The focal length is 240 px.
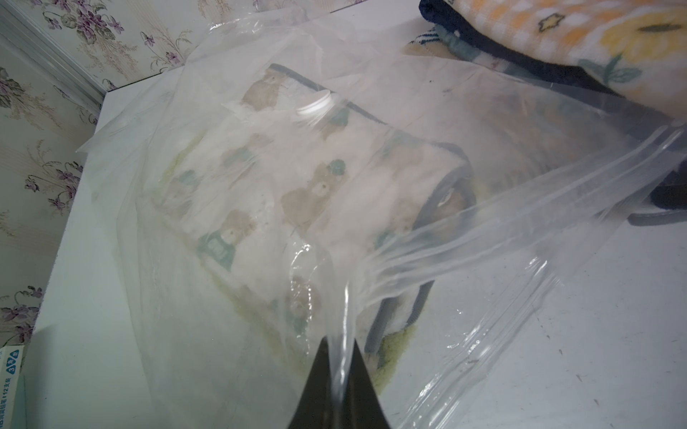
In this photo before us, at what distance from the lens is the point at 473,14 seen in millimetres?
247

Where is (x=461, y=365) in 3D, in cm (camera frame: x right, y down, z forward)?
(10.4, 12.3, 20.5)

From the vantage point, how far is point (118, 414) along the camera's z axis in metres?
0.237

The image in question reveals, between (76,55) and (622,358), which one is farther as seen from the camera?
(76,55)

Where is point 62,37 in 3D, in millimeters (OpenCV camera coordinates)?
(-500, -293, 430)

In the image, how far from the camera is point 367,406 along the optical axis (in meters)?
0.062

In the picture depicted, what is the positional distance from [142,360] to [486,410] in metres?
0.332

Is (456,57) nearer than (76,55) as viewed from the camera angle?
Yes

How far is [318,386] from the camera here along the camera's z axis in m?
0.069

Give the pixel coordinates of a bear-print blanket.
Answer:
(279, 193)

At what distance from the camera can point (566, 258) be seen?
220 mm

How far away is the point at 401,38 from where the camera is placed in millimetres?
400

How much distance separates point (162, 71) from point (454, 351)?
69.6 cm

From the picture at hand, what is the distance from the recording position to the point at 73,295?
30.5 cm

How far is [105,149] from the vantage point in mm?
414

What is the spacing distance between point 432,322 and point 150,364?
291 mm

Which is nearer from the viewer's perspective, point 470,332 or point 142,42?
point 470,332

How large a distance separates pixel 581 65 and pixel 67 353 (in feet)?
1.852
